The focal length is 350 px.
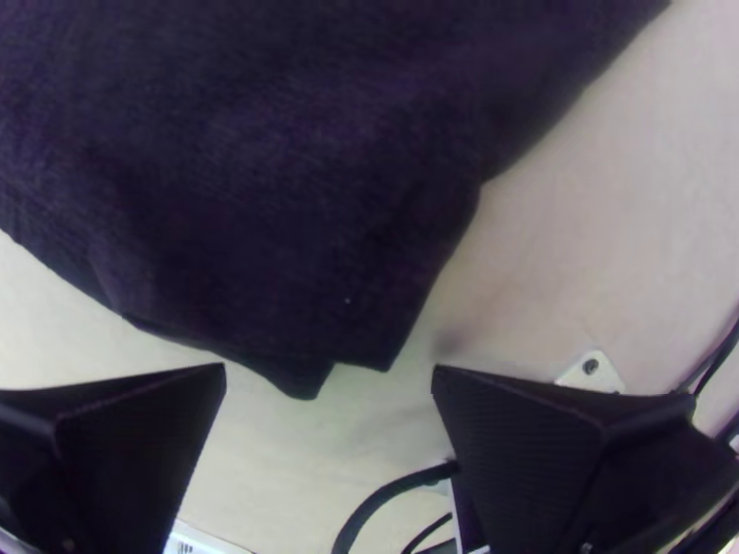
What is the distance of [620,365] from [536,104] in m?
0.13

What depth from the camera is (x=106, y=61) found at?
0.231ft

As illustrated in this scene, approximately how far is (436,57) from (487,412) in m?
0.09

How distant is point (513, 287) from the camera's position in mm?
115

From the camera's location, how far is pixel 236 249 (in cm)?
10.4

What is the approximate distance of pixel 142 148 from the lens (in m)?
0.09

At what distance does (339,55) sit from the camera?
3.12 inches

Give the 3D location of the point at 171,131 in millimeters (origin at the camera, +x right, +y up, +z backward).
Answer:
(-56, 43, -85)

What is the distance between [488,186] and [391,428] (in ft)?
0.35

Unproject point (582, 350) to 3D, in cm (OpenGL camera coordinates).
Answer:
(9.3, -3.1, -13.1)

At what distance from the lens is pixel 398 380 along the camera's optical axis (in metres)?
0.13

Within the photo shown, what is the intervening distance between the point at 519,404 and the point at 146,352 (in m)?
0.14

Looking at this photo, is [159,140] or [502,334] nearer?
[159,140]

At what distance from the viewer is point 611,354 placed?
13.4 centimetres

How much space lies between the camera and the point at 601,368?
13.5cm

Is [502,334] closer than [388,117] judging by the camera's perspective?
No

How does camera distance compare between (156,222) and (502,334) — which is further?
(502,334)

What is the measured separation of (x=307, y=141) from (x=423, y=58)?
0.04m

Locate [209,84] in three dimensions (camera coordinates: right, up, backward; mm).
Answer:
(-42, 54, -80)

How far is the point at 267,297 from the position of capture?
11.0 cm

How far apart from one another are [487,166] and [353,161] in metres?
0.04
